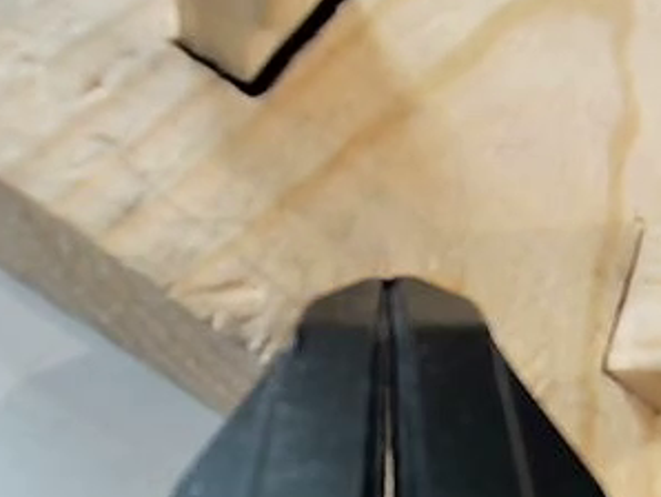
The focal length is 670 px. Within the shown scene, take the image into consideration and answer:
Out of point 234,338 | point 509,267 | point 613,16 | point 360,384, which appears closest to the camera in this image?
point 360,384

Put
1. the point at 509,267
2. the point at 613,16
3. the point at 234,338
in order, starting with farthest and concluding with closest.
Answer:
the point at 613,16 > the point at 509,267 > the point at 234,338

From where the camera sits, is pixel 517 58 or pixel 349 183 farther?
pixel 517 58

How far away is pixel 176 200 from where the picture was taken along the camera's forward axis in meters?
0.099

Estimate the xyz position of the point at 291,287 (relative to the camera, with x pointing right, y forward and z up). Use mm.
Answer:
(-6, 100, -6)

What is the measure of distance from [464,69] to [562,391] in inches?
2.55

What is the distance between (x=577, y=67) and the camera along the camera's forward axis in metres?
0.148

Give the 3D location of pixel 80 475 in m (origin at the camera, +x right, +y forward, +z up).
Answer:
(-0.038, 0.104, -0.035)

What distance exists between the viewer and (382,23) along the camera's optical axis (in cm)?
13.0

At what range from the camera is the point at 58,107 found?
99 mm

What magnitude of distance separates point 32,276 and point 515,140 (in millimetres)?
90

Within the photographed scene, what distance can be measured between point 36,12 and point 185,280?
4.7cm

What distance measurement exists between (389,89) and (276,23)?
3.2cm

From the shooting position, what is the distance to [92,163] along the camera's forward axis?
0.320ft

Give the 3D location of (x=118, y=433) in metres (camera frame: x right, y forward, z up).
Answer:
(-0.033, 0.108, -0.030)

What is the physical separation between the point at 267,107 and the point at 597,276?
69mm

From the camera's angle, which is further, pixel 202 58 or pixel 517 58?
pixel 517 58

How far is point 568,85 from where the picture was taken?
14.4 cm

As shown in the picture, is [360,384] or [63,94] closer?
[360,384]

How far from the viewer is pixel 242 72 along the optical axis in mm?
108

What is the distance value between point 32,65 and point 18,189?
2.0 cm

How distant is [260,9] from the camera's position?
0.308 feet

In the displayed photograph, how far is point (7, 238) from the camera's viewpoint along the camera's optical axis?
4.07 inches
